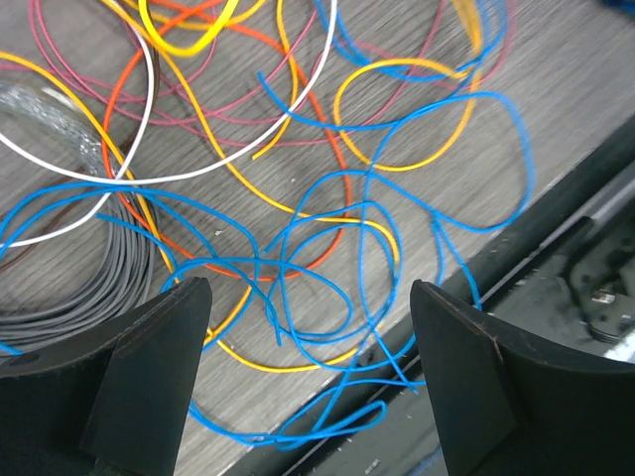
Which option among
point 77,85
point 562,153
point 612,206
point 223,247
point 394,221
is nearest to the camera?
point 77,85

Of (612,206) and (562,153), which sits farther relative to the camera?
(612,206)

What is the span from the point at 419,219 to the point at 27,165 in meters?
0.191

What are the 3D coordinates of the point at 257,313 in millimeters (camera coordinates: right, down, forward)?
(-32, 39, 206)

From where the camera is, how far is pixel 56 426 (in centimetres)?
6.0

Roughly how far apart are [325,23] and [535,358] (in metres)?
0.171

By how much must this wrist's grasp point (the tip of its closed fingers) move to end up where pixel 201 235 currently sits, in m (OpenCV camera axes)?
(-0.051, -0.020, 0.031)

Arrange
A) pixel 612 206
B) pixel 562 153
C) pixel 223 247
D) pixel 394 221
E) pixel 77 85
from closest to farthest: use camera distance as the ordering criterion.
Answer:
pixel 77 85, pixel 223 247, pixel 394 221, pixel 562 153, pixel 612 206

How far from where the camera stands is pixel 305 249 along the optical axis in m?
0.206

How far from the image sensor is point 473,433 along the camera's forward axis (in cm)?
9.0

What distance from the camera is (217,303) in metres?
0.198

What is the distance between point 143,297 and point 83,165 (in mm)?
64

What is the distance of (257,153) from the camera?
0.603 ft

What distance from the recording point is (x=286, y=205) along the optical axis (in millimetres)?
198

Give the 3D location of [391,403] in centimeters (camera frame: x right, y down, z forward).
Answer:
(4.6, 10.3, 24.5)

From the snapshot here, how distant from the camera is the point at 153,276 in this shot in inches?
7.24

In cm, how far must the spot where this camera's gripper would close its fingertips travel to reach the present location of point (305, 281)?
6.1

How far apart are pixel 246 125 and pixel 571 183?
220 mm

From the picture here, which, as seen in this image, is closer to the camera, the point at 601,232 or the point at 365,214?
the point at 365,214

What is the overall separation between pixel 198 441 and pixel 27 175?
0.158 metres

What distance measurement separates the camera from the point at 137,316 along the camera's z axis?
3.90 inches

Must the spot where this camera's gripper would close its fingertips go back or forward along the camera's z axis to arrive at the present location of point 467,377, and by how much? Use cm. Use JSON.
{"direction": "back", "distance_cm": 5.6}

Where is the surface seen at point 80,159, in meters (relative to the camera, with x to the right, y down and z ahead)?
(-0.099, -0.034, 0.161)

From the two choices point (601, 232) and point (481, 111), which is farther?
point (601, 232)

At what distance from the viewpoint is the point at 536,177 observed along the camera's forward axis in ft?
0.797

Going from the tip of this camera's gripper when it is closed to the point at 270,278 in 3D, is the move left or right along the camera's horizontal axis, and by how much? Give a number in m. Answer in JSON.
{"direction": "left", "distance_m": 0.021}

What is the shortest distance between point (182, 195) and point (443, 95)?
5.76 inches
